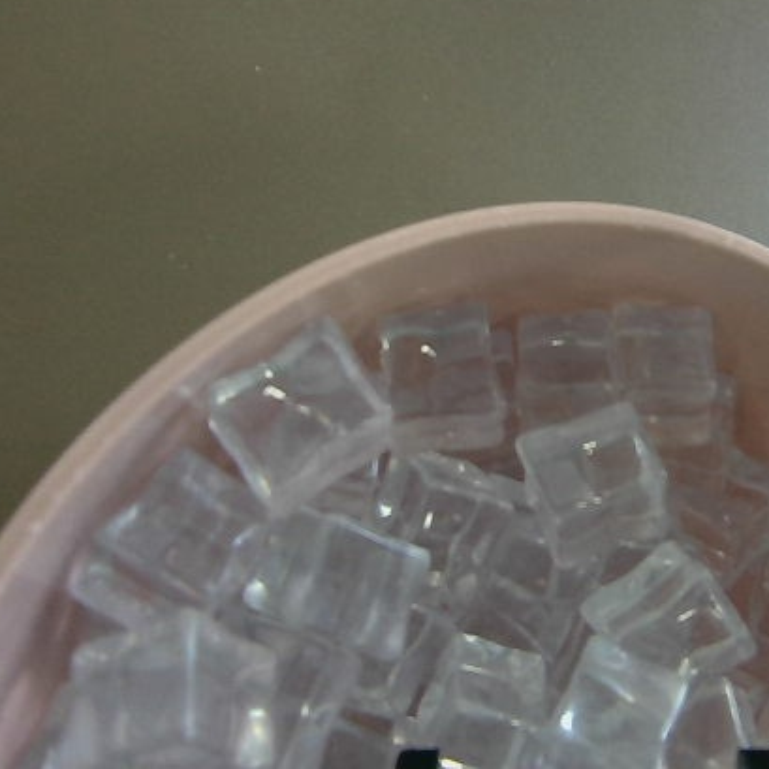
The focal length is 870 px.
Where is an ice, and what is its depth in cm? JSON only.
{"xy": [299, 420], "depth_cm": 14.5}
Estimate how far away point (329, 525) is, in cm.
14.9
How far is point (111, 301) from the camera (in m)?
0.204
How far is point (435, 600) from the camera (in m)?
0.168
